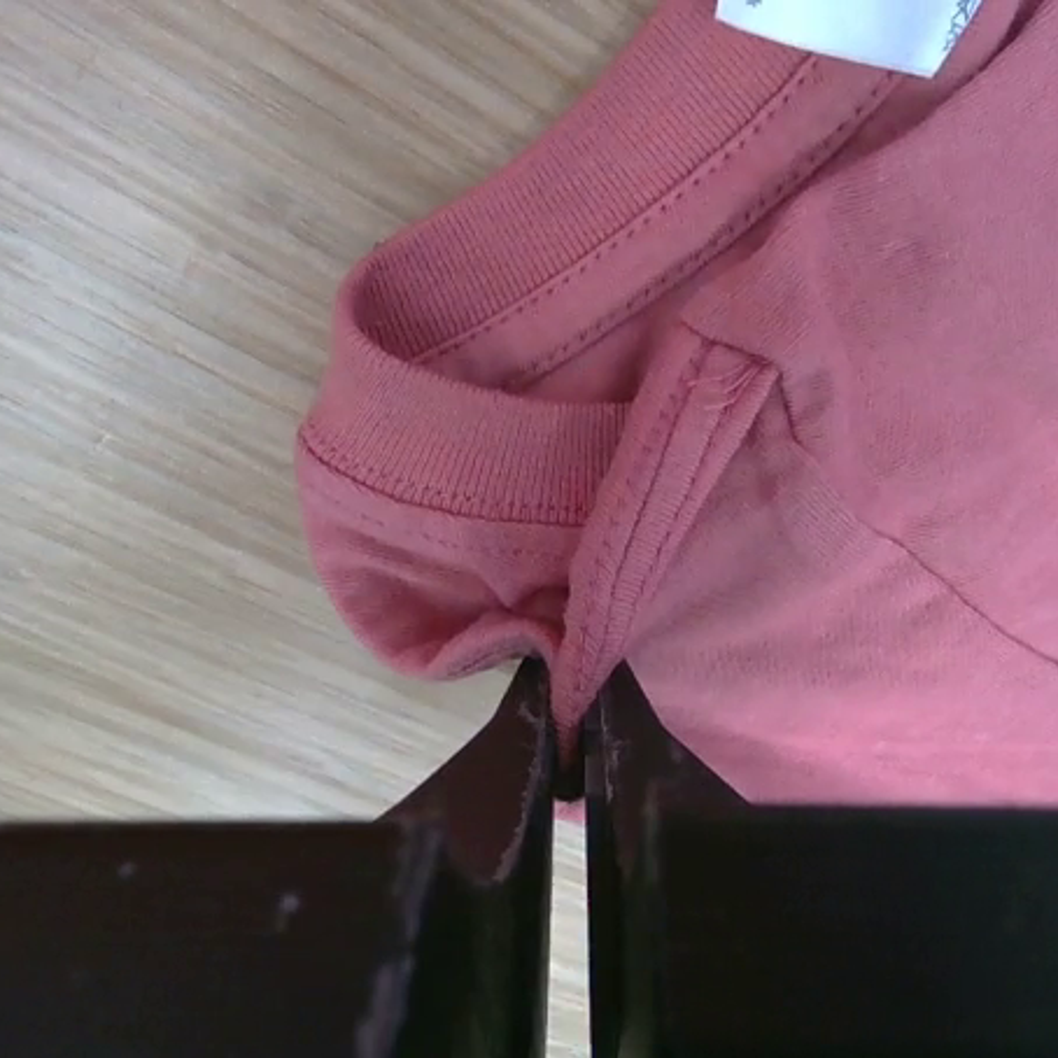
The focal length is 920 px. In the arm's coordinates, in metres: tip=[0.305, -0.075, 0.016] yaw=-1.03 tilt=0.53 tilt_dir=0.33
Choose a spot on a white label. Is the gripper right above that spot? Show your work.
White label: at (910, 36)
Spot straight below the gripper: (576, 667)
Gap right in the image ≈ 0.039 m
Gap up in the image ≈ 0.091 m
Image right, in the arm's axes = (cos(yaw), sin(yaw)) = (cos(-1.03), sin(-1.03)) = (0.515, -0.857)
Image up, in the arm's axes = (-sin(yaw), cos(yaw)) = (0.857, 0.515)
Move = gap right × image right + gap up × image up = 0.039 × (0.515, -0.857) + 0.091 × (0.857, 0.515) = (0.098, 0.013) m
New position = tip + move = (0.305, -0.075) + (0.098, 0.013) = (0.403, -0.062) m
Distance to move = √(0.098² + 0.013²) = 0.099 m
Lined up (within 0.02 m)? 0.099 ≥ 0.02, so no
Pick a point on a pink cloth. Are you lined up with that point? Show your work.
Pink cloth: at (893, 408)
Spot straight below the gripper: (576, 667)
Gap right in the image ≈ 0.048 m
Gap up in the image ≈ 0.043 m
Image right, in the arm's axes = (cos(yaw), sin(yaw)) = (cos(-1.03), sin(-1.03)) = (0.515, -0.857)
Image up, in the arm's axes = (-sin(yaw), cos(yaw)) = (0.857, 0.515)
Move = gap right × image right + gap up × image up = 0.048 × (0.515, -0.857) + 0.043 × (0.857, 0.515) = (0.062, -0.019) m
New position = tip + move = (0.305, -0.075) + (0.062, -0.019) = (0.367, -0.094) m
Distance to move = √(0.062² + (-0.019)²) = 0.065 m
Lined up (within 0.02 m)? 0.065 ≥ 0.02, so no
